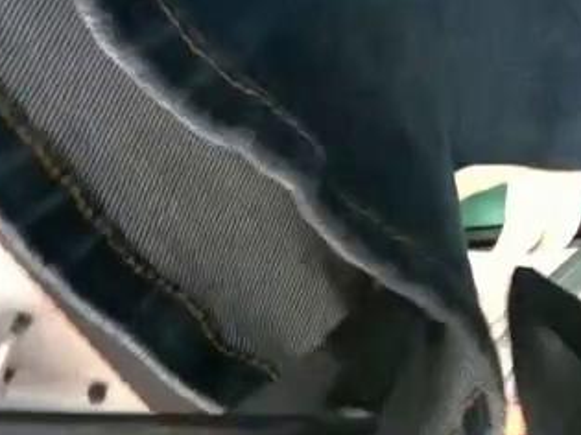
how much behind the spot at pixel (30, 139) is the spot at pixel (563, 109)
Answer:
8.7 centimeters
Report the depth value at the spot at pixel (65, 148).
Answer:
11.9 centimeters
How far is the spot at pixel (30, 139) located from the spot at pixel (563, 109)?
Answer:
17.2 centimeters
